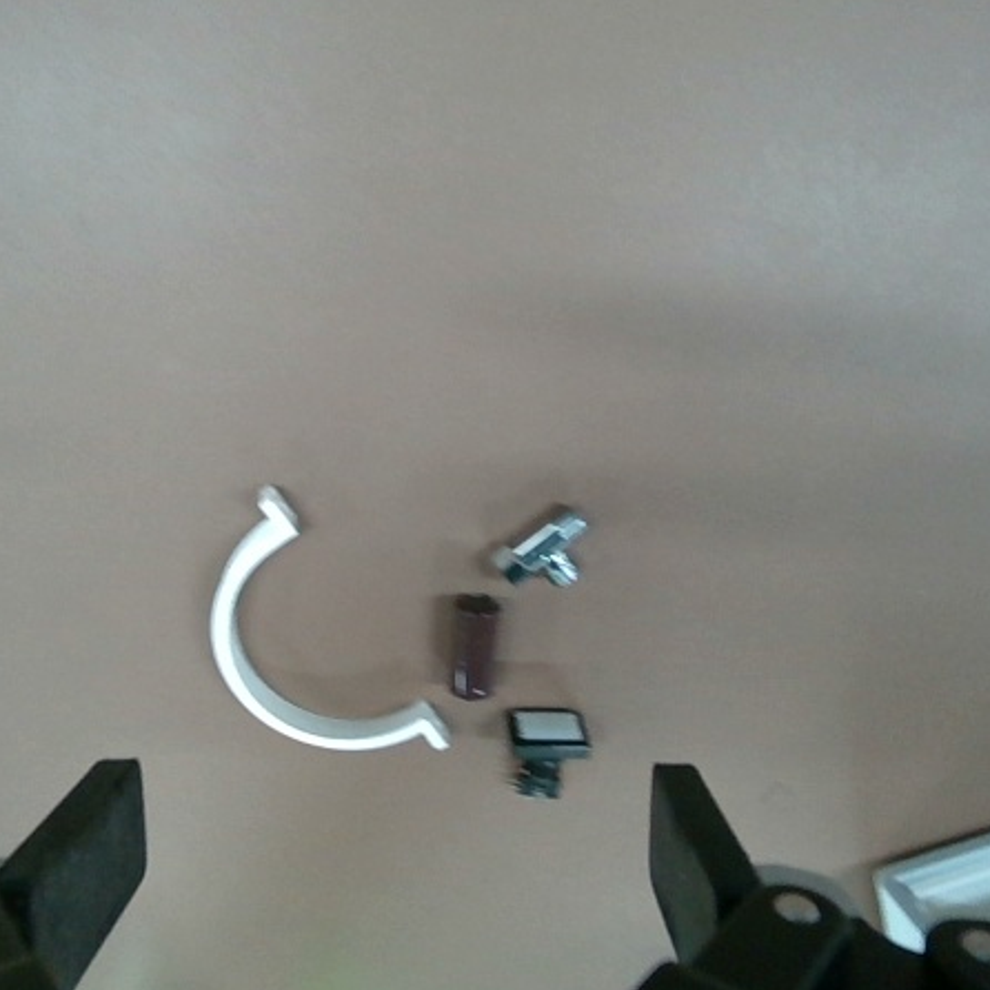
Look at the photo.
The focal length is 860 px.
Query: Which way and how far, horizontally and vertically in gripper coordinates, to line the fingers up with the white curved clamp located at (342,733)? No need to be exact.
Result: left: 6 cm, then down: 13 cm
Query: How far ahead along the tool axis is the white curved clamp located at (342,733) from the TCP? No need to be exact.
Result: 38 cm
